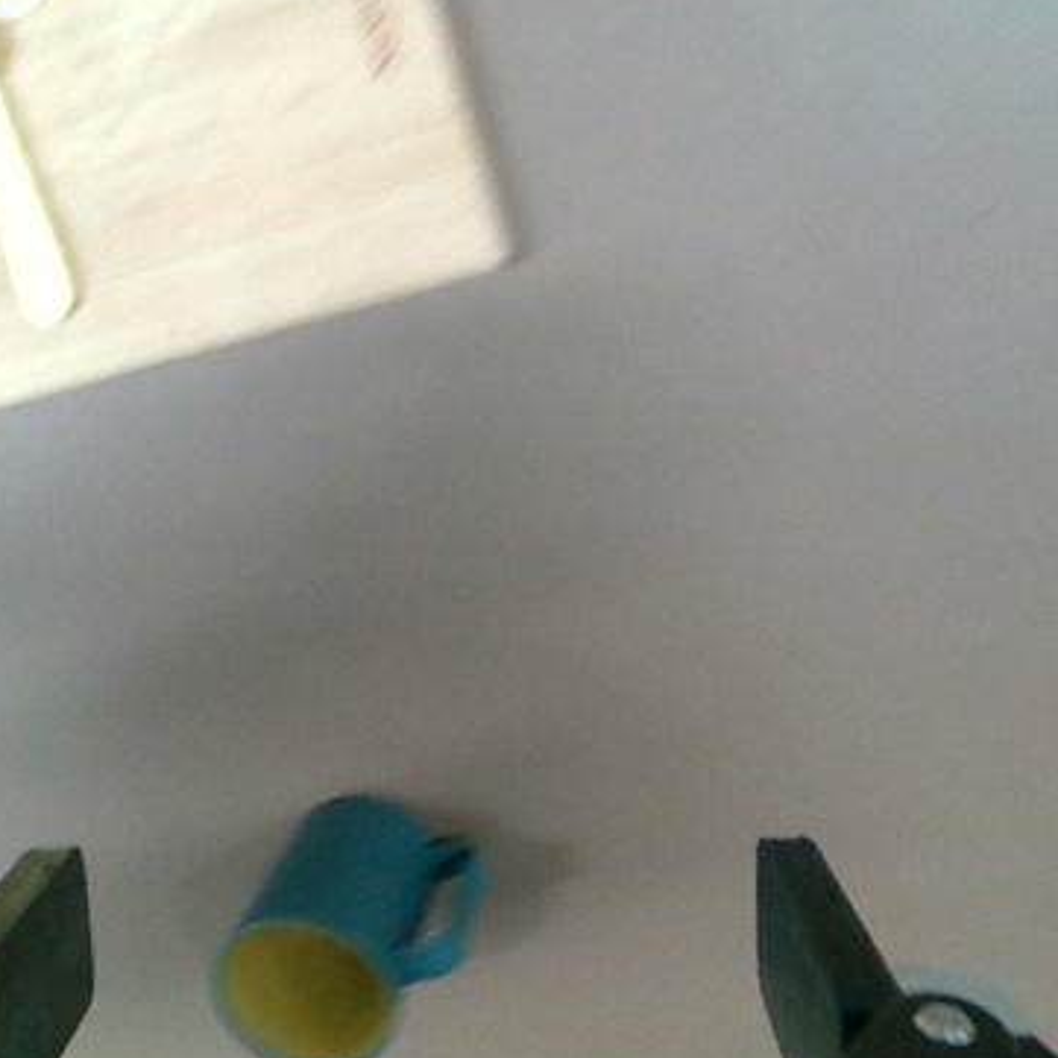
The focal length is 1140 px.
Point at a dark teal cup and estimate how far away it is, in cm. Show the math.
Pixel: (326, 951)
Opposite edges: (265, 887), (414, 981)
Apparent span = sqrt((414 - 265)**2 + (981 - 887)**2) = 176 px
Physical span ~ 7.6 cm
Depth = focal length * physical span / apparent span = 1140 * 7.6 / 176 = 49.2 cm
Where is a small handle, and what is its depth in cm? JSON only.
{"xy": [429, 959], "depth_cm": 48.5}
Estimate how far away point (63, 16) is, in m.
0.47
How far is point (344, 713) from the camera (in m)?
0.56
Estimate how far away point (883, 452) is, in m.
0.48
